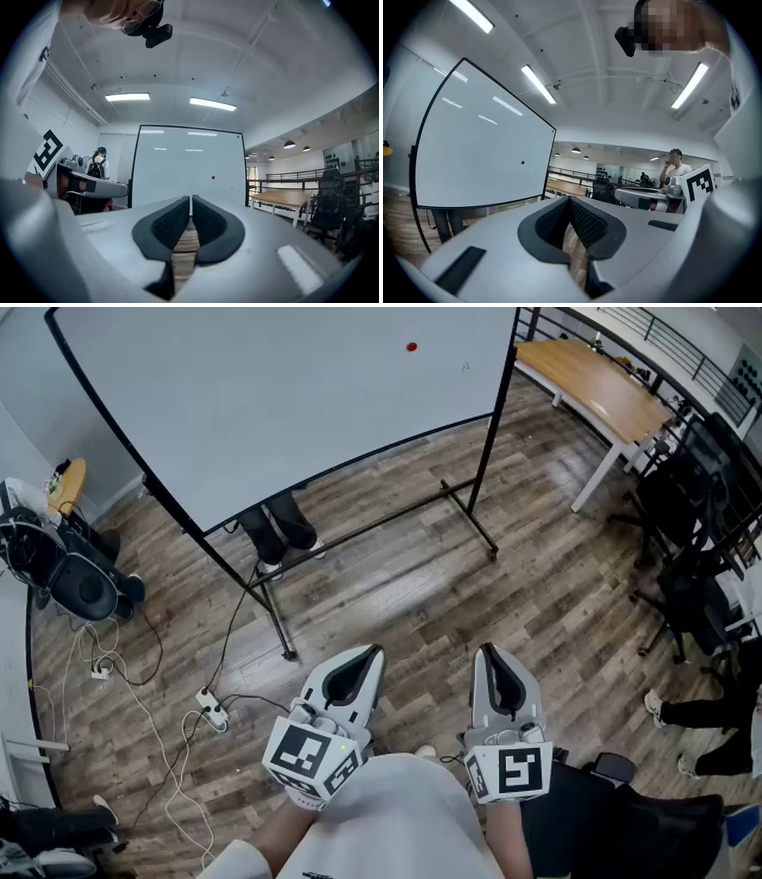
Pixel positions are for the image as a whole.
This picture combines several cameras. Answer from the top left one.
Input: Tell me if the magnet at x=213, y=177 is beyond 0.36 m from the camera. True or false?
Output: true
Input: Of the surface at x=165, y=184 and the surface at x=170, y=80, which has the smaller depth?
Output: Should be the surface at x=165, y=184.
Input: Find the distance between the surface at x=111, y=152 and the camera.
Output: Close to 2.46 m.
